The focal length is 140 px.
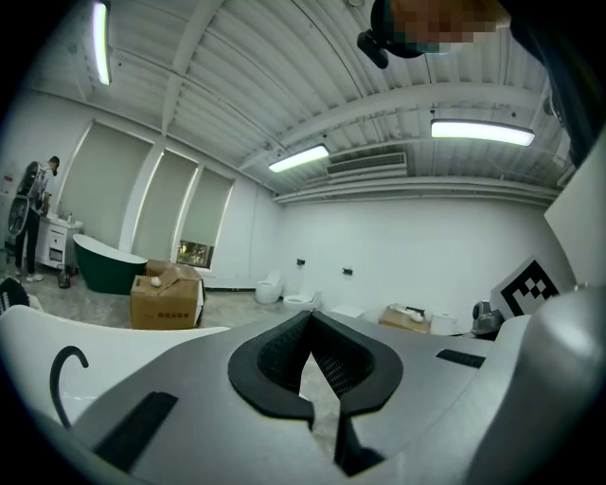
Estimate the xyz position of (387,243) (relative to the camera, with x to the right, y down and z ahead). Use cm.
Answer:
(136.5, 2.2, 217.9)

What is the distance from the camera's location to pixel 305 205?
11.299 feet

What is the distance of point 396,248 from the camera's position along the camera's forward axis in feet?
6.837

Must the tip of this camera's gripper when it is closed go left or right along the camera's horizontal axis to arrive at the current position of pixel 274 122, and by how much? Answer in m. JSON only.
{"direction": "left", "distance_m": 0.448}

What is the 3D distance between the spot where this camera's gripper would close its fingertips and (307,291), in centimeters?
256.0

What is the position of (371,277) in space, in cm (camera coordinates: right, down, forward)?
(111.2, 57.9, 223.8)

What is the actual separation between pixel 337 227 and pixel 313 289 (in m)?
1.275

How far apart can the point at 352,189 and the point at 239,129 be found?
214.5 centimetres

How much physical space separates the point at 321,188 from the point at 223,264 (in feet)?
8.519

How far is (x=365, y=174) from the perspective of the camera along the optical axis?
2046mm

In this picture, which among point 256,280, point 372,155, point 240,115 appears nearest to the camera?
point 240,115

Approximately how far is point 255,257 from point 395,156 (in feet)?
11.088

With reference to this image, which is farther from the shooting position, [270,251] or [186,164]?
[270,251]

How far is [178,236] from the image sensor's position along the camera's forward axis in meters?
2.161

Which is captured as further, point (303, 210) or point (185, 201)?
point (303, 210)

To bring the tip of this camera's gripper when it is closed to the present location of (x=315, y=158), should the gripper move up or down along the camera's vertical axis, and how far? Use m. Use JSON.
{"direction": "up", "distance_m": 1.251}

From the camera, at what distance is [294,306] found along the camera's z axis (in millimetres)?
2158

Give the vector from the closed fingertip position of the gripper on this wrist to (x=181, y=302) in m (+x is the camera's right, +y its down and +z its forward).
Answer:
(-1.326, 0.587, 1.067)

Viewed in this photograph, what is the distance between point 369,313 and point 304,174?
2.931 m

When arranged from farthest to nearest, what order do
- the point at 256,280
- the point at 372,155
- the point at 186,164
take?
the point at 256,280 → the point at 186,164 → the point at 372,155

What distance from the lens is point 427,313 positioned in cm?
159.7

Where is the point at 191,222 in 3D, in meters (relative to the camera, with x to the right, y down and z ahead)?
(-2.251, -0.407, 2.395)

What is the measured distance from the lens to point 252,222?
3.323 m

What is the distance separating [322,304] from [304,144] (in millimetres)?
2862

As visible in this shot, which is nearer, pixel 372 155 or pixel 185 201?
pixel 372 155

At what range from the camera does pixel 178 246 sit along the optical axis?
216.4 centimetres

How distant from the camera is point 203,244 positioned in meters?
2.590
